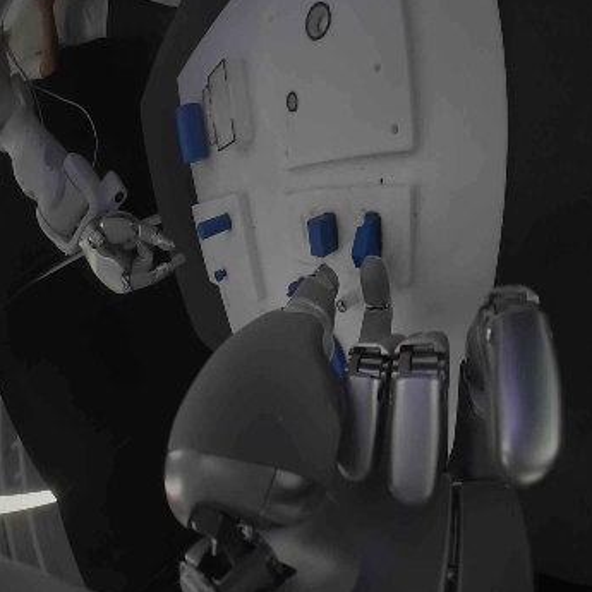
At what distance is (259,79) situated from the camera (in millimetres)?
179

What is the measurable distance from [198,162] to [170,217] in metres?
0.25

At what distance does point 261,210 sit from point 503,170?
208 mm

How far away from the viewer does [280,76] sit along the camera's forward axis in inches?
6.06

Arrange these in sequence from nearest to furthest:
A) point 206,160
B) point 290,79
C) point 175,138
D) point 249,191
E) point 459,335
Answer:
point 459,335
point 290,79
point 249,191
point 206,160
point 175,138

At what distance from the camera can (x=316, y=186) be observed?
6.87 inches

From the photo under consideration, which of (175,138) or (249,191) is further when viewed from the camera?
(175,138)

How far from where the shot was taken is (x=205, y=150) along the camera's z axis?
264 millimetres

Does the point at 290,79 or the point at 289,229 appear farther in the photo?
the point at 289,229

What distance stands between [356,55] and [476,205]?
10.0cm

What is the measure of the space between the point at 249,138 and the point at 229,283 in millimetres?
160

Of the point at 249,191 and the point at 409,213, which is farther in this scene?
the point at 249,191

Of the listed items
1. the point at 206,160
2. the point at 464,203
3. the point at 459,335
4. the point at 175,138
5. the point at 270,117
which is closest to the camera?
the point at 464,203

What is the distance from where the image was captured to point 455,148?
0.10 m

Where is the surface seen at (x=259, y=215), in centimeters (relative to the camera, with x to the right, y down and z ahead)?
(-3.9, -6.7, 23.9)

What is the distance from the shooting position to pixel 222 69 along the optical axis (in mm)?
180

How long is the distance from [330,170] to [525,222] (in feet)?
0.43

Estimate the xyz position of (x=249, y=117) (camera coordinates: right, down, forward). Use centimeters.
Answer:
(-4.8, -13.7, 20.1)

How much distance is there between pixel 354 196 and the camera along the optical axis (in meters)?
0.14

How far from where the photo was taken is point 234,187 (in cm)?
25.8

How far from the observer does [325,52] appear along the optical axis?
122 millimetres

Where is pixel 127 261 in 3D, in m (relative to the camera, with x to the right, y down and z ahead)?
(-0.301, -0.052, 0.361)

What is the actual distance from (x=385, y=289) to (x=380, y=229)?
32 mm
